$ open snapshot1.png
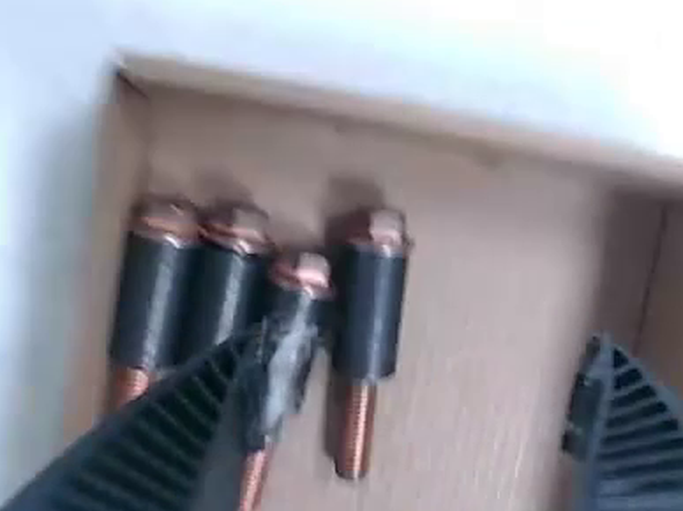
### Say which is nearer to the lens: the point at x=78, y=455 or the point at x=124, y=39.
point at x=78, y=455

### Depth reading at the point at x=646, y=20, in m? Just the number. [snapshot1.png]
0.230

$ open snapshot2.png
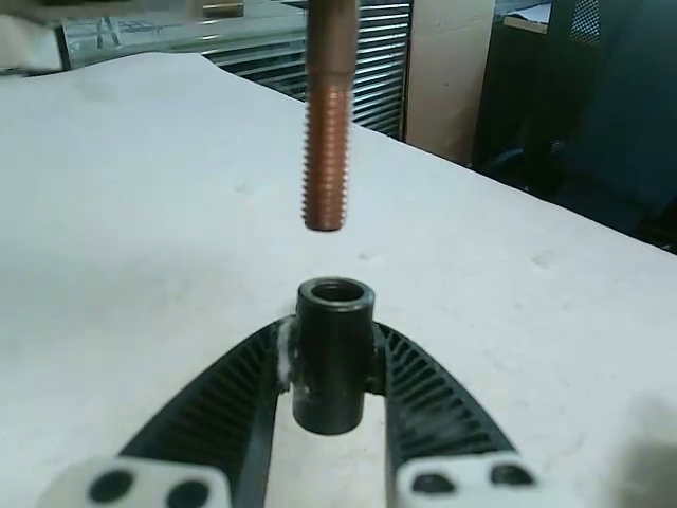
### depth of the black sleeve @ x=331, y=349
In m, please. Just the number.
0.119

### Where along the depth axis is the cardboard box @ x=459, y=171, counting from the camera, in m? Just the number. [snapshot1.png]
0.232

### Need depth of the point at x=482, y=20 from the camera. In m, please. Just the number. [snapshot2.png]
1.350

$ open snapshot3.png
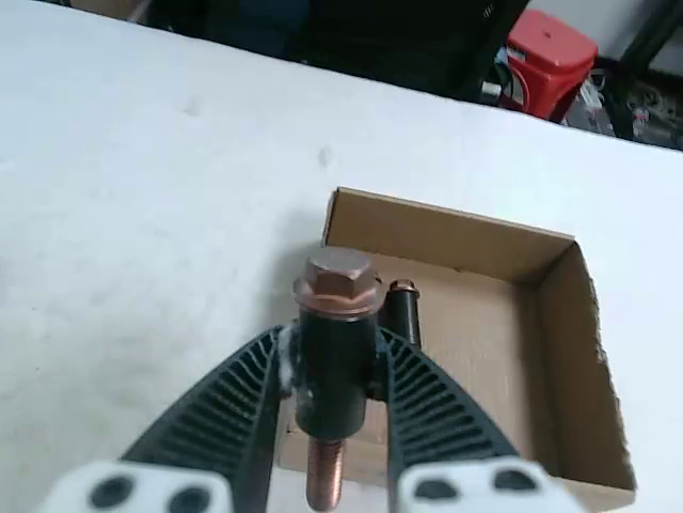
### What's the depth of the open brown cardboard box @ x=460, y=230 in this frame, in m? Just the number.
0.306

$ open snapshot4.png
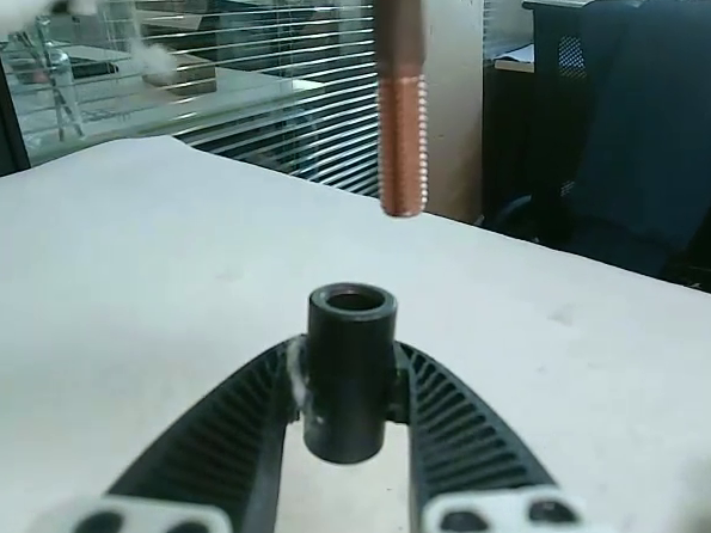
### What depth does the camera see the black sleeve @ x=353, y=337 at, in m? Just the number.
0.117

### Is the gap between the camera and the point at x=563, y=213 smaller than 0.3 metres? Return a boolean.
False

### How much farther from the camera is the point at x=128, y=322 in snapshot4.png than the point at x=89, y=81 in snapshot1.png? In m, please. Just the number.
0.152

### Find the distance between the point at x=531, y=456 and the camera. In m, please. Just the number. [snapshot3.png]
0.267

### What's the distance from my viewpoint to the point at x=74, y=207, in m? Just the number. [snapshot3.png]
0.310

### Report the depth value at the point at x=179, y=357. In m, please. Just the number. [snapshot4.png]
0.339

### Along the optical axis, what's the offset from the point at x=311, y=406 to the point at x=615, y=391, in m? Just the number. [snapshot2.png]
0.157

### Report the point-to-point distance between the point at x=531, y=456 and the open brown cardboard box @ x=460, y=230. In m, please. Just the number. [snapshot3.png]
0.136

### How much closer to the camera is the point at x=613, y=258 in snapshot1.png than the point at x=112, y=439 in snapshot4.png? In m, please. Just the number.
0.040

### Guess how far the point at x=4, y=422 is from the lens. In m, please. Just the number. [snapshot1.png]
0.232

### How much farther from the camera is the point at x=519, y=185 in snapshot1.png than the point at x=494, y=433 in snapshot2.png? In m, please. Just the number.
0.145

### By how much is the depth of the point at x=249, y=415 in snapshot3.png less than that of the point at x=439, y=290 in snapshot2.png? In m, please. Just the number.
0.238

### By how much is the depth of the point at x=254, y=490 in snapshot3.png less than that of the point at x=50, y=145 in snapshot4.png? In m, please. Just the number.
0.629

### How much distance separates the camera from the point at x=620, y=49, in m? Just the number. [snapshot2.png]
0.434

